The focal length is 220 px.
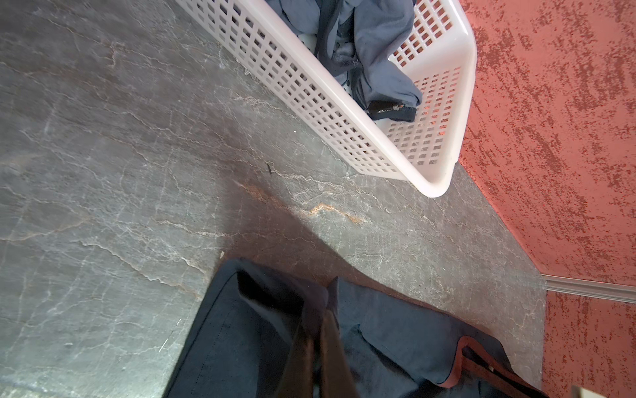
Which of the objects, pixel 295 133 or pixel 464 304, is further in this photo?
pixel 464 304

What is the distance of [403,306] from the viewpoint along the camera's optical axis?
32.0 centimetres

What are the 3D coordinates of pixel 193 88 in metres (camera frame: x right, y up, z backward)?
(-0.117, 0.097, -0.213)

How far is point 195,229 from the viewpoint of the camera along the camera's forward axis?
7.97 inches

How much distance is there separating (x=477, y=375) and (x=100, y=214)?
567 mm

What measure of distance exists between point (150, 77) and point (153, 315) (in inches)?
7.43

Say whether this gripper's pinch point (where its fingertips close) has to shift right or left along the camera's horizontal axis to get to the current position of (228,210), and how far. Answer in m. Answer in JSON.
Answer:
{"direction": "left", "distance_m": 0.084}

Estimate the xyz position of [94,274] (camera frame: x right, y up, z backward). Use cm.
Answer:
(-16.4, -5.3, -16.5)

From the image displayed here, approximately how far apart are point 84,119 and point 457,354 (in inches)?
21.65

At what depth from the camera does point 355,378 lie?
0.256m

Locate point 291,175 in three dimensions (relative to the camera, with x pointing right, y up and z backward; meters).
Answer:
(-0.029, 0.024, -0.260)

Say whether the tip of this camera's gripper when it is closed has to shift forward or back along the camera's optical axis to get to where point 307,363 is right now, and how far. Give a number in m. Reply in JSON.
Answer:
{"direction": "back", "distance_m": 0.027}

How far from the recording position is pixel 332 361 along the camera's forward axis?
68 millimetres

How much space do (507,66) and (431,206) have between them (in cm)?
22.3

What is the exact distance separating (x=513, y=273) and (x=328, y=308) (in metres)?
0.596

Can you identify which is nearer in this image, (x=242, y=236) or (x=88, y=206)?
(x=88, y=206)

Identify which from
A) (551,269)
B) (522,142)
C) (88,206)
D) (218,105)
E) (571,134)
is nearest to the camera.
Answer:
(88,206)

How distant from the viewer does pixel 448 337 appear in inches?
14.56

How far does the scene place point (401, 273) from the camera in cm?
34.5

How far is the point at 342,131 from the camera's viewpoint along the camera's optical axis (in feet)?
0.751

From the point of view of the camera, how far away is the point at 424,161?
263 millimetres

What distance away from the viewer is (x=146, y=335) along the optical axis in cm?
17.7

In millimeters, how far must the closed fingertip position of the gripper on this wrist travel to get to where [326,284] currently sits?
183

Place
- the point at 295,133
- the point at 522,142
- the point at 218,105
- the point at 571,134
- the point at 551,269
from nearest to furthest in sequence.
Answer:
the point at 218,105, the point at 295,133, the point at 571,134, the point at 522,142, the point at 551,269

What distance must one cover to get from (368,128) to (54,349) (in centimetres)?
26.6

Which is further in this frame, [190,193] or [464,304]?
[464,304]

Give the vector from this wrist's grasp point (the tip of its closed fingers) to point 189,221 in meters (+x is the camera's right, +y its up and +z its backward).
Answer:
(-0.112, 0.031, -0.107)
